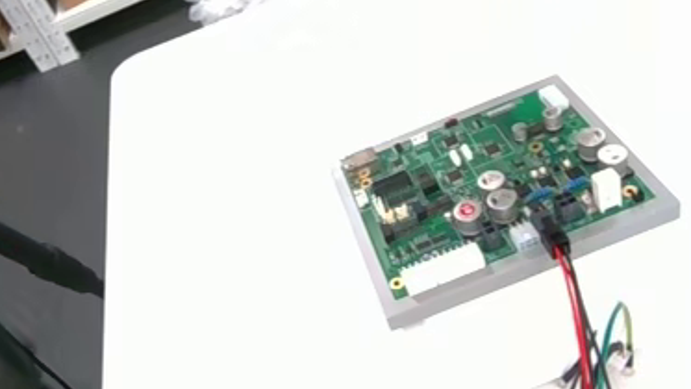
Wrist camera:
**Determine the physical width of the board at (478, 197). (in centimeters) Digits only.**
19.2

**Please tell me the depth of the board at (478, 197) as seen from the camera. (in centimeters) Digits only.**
51.0

